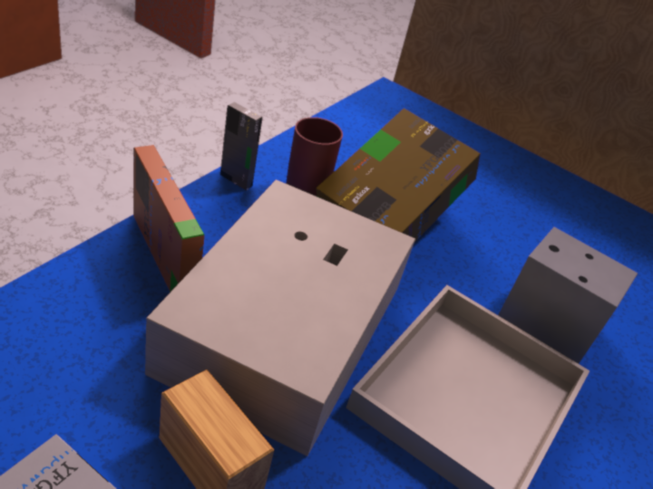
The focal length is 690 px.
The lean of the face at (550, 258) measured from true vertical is 90 degrees.
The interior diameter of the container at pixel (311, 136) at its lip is 4 centimetres.
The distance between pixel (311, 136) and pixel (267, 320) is 26 centimetres.
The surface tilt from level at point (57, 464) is 0 degrees.
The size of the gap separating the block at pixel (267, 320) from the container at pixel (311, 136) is 5 centimetres.
